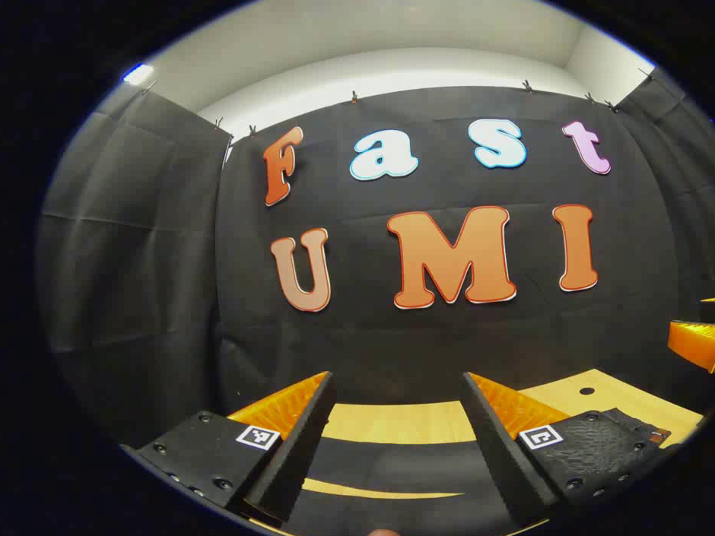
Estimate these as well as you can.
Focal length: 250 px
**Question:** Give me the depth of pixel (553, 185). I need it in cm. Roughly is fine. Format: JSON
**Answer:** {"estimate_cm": 54}

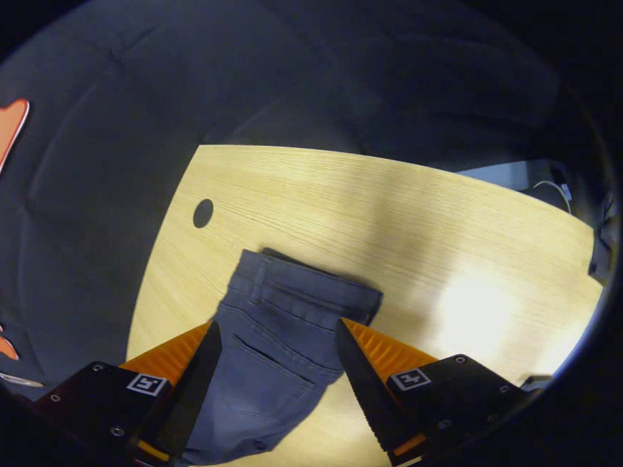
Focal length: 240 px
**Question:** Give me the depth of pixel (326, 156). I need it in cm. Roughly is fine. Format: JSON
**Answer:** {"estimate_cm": 29}

